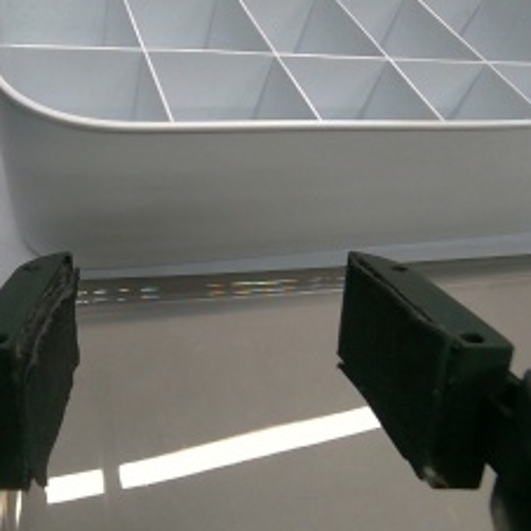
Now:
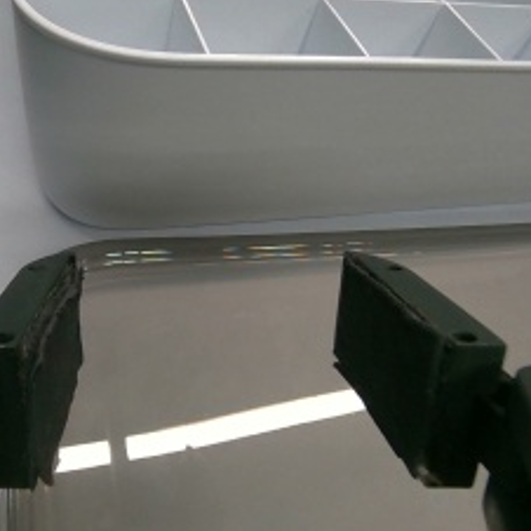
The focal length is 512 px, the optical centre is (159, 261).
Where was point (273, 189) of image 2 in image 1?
[232, 232]
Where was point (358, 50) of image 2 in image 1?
[309, 111]
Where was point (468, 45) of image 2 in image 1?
[410, 98]
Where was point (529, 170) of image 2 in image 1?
[468, 211]
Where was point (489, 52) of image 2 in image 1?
[429, 109]
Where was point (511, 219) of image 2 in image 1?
[456, 254]
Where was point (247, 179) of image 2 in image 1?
[207, 224]
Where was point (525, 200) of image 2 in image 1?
[469, 237]
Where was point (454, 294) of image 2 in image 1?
hidden
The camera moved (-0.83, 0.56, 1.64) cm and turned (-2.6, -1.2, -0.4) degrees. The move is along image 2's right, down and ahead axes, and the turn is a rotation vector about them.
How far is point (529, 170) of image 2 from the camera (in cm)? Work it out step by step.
In image 1: (468, 211)
Lens distortion: small
With the camera's turn undone = (468, 211) rotated by (2.6, 1.2, 0.4) degrees = (485, 189)
Parallax in x = 485 − 529 = -44 px
Pixels from centre = 485 − 159 = 326 px
Depth = (focal length × move right − pixels from centre × move ahead) / parallax = (512 × (-0.83) − 326 × 1.64) / (-44) = (-424.96 − 534.64) / (-44) = -959.6 / (-44) = 21.8 cm
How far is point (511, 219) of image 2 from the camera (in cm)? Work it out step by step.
In image 1: (456, 254)
Lens distortion: small
With the camera's turn undone = (456, 254) rotated by (2.6, 1.2, 0.4) degrees = (471, 233)
Parallax in x = 471 − 511 = -40 px
Pixels from centre = 471 − 159 = 312 px
Depth = (focal length × move right − pixels from centre × move ahead) / parallax = (512 × (-0.83) − 312 × 1.64) / (-40) = (-424.96 − 511.68) / (-40) = -936.64 / (-40) = 23.4 cm
